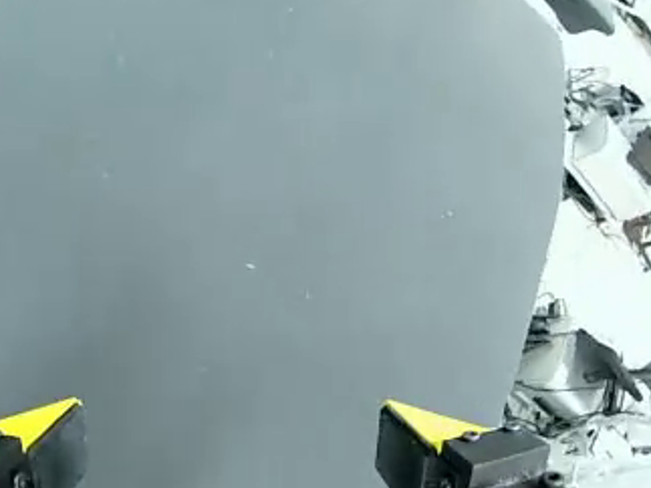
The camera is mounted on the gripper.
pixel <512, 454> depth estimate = 7.2 centimetres
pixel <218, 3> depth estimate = 38.8 centimetres
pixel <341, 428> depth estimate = 32.0 centimetres
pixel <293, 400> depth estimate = 31.2 centimetres
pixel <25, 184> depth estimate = 27.4 centimetres
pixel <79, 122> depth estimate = 30.3 centimetres
